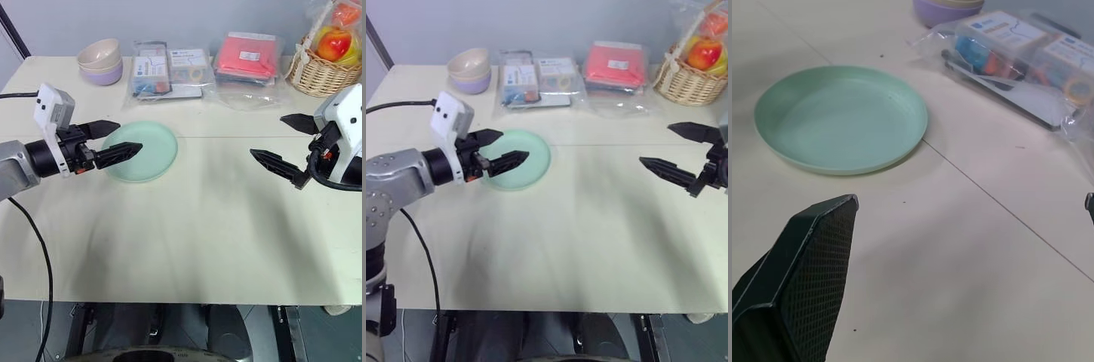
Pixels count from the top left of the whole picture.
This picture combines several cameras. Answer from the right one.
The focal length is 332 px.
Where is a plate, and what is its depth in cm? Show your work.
Location: (840, 116)
Opposite edges: (753, 120), (927, 120)
Size in pixels = 927 - 753 = 174 px
Physical size: about 19.7 cm
Depth = focal length * physical size / size in pixels = 332 * 19.7 / 174 = 37.6 cm
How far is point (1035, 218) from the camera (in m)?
0.34
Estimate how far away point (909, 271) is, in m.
0.28
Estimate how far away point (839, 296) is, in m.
0.09
